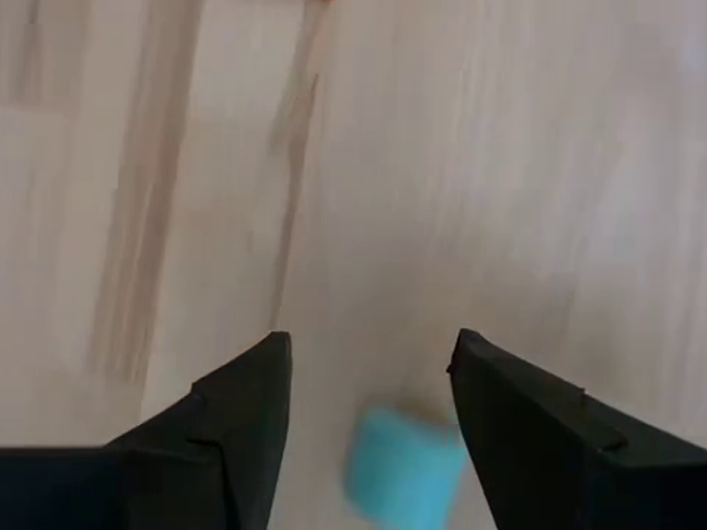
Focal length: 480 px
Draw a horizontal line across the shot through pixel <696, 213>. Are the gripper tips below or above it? The gripper tips appear below pixel <696, 213> in the shot.
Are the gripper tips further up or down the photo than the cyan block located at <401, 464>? The gripper tips are further up in the photo.
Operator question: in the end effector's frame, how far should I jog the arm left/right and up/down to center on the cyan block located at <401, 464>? It's 1.0 cm right and 5.0 cm down in the gripper's frame.
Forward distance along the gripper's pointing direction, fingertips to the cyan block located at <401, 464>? I'd say 1.8 cm.
